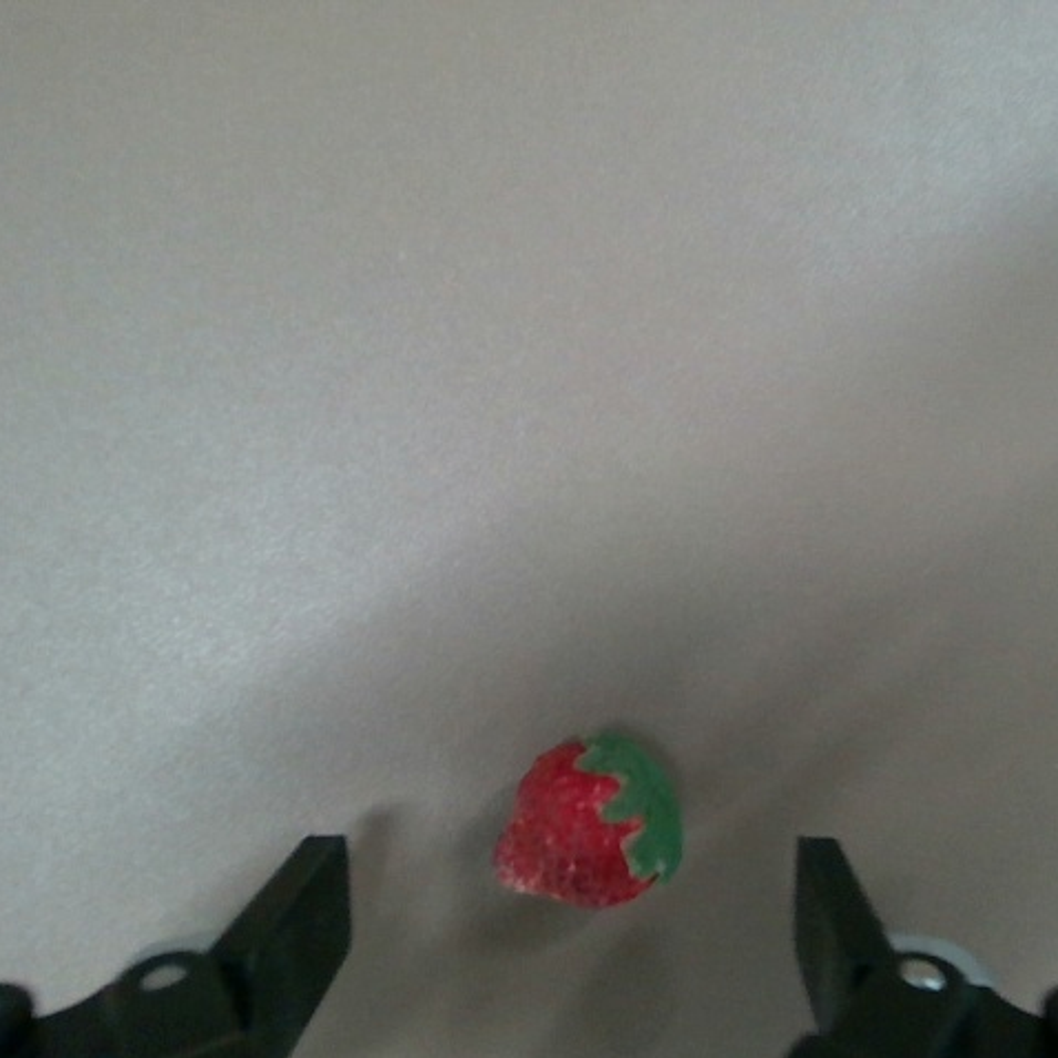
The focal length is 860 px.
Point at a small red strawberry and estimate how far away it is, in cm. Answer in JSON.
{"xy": [592, 835], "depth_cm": 15.3}
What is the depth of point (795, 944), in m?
0.149
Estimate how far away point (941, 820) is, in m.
0.190
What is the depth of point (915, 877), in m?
0.187
